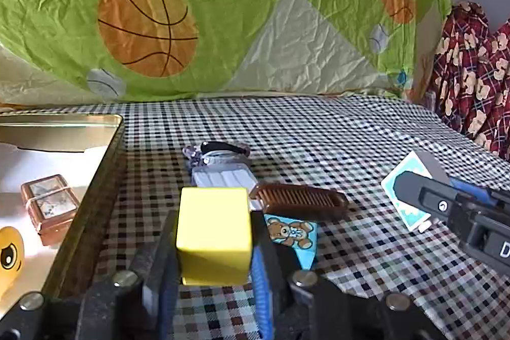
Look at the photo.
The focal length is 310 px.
[INFO] the blue bear block at (292, 235) depth (from camera): 190 mm
[INFO] the checked tablecloth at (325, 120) depth (from camera): 483 mm
[INFO] the gold tin depth (from camera): 215 mm
[INFO] the small copper-coloured box depth (from camera): 207 mm
[INFO] the brown comb depth (from camera): 231 mm
[INFO] the plain yellow block at (214, 235) depth (from camera): 99 mm
[INFO] width (the plain yellow block at (214, 235)): 25 mm
